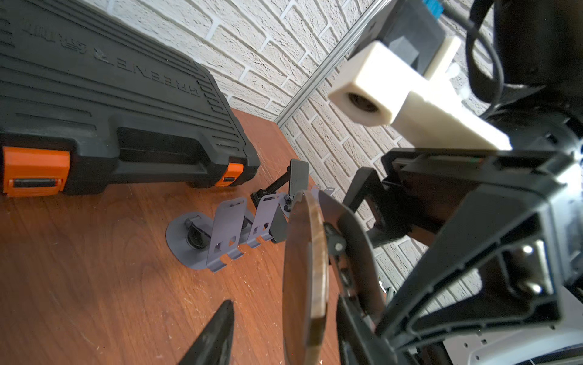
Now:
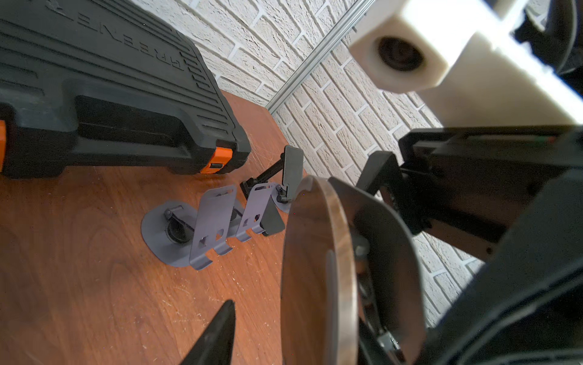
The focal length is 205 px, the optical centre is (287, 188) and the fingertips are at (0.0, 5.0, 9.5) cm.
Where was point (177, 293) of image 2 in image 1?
[196, 292]
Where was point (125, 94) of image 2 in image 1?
[155, 123]
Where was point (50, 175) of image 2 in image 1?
[97, 192]
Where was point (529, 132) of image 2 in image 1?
[468, 154]
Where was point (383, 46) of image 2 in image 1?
[351, 96]
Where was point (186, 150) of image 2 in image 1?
[203, 167]
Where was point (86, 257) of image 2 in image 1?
[123, 259]
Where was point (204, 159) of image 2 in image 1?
[218, 174]
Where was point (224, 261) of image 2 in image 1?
[236, 265]
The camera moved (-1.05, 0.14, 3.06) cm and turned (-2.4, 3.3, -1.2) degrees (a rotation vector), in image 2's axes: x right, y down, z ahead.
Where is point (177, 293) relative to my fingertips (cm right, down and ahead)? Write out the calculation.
In image 1: (196, 292)
Lens distortion: small
Without the rotation = (196, 292) rotated by (2.4, -3.3, 1.2) degrees = (181, 282)
Shift in y = 282 - 293 = -11 px
Pixels from centre = 282 - 188 = 94 px
Depth = (focal length × move down - pixels from centre × move ahead) / shift = (205 × 0.14 - 94 × 3.06) / (-11) = (28.7 - 287.64) / (-11) = -258.94 / (-11) = 23.5 cm
Right of the camera ≈ -12.6 cm
Down from the camera ≈ 11.3 cm
Offset = (right, down, depth) - fingertips = (-12.6, 11.3, 23.5) - (0.0, 5.0, 9.5) = (-12.6, 6.3, 14.0) cm
Would closing now pinch that exact spot? no
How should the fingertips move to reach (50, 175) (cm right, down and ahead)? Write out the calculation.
In image 1: (97, 192)
Lens distortion: small
Without the rotation = (97, 192) rotated by (2.4, -3.3, 1.2) degrees = (74, 179)
Shift in x = 74 - 50 = 24 px
Pixels from centre = 74 - 287 = -213 px
Depth = (focal length × move right - pixels from centre × move ahead) / shift = (205 × (-1.05) - (-213) × 3.06) / 24 = (-215.25 - (-651.78)) / 24 = 436.53 / 24 = 18.2 cm
Right of the camera = (x - centre x) × depth / focal length = (50 - 287) × 18.2 / 205 = -21.0 cm
Down from the camera = (y - centre y) × depth / focal length = (175 - 188) × 18.2 / 205 = -1.2 cm
Offset = (right, down, depth) - fingertips = (-21.0, -1.2, 18.2) - (0.0, 5.0, 9.5) = (-21.0, -6.2, 8.7) cm
Would closing now pinch that exact spot? no
